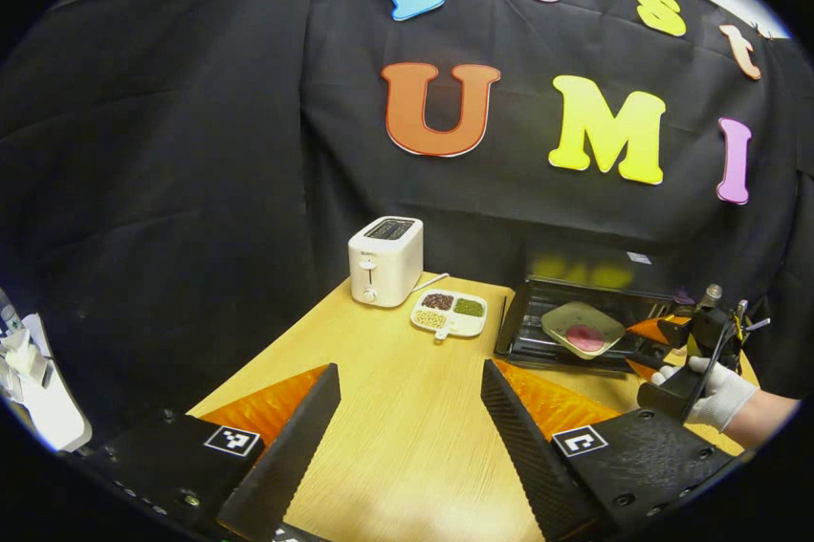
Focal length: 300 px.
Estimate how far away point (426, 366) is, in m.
0.469
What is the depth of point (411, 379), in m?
0.440
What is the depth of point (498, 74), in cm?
66.5
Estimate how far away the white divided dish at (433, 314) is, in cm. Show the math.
Actual span: about 14.7 cm
Edge pixels: (412, 309), (485, 323)
Span in pixels = sqrt((485 - 412)^2 + (323 - 309)^2) = 74 px
Distance from the camera = focal length * actual span / span in pixels = 300 * 14.7 / 74 = 59.6 cm
